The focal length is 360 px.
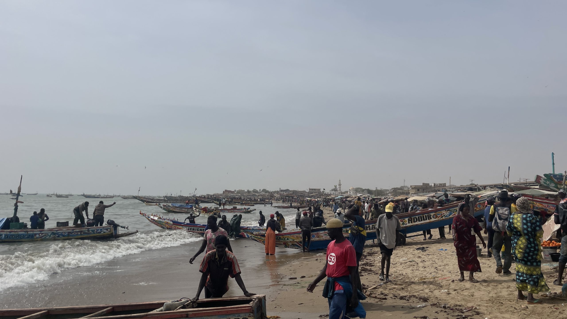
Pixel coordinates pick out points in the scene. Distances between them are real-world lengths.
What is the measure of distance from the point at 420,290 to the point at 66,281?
9572 millimetres

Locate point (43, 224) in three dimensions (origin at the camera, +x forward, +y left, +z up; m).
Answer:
(19.34, 12.95, -3.52)

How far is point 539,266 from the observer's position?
5312 mm

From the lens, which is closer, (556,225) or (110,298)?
(556,225)

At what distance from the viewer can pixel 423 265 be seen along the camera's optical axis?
8844 millimetres

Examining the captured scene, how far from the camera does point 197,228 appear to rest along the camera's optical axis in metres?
22.6

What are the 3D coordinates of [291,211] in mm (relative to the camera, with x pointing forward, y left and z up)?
(64875, -1502, -9391)

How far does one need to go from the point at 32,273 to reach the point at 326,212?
4065 centimetres

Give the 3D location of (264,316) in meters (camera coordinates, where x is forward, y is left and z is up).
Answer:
(4.60, 0.25, -2.01)

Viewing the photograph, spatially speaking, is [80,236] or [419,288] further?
[80,236]

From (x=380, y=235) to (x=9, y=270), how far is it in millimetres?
11495

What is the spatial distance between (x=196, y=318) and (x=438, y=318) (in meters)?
3.37

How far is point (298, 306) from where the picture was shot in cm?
640

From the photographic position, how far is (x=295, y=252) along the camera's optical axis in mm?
14328

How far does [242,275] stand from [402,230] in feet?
21.1

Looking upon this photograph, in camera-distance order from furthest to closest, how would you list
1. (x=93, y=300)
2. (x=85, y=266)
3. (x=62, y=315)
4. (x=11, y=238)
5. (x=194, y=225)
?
(x=194, y=225)
(x=11, y=238)
(x=85, y=266)
(x=93, y=300)
(x=62, y=315)

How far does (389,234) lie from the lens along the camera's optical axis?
24.5 feet

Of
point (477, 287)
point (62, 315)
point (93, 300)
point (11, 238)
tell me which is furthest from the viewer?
point (11, 238)

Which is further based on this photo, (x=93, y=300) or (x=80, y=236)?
(x=80, y=236)

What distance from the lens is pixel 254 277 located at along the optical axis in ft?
32.4

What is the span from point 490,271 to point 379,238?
2322 millimetres

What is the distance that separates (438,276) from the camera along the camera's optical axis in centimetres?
759

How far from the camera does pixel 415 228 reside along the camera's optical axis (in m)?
13.6
